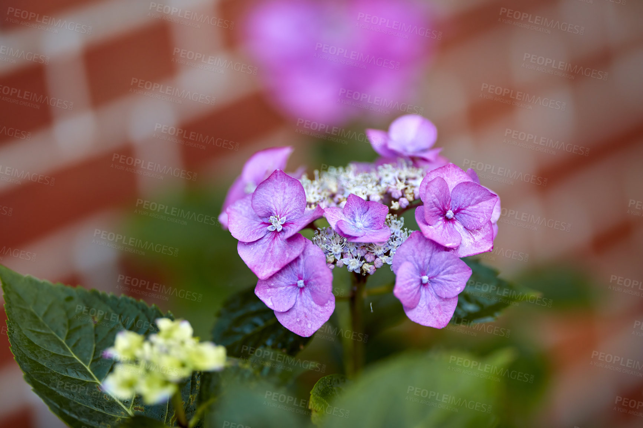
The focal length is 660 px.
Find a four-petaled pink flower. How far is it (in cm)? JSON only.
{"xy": [271, 223], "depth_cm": 28.3}
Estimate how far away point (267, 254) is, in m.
0.275
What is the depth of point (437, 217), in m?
0.276
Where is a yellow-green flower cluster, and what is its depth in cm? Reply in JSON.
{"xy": [159, 360], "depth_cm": 22.7}
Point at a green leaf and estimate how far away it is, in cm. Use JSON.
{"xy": [422, 393], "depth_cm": 24.8}
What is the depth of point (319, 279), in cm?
26.3
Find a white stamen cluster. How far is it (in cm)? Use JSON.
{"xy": [365, 185], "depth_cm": 30.1}
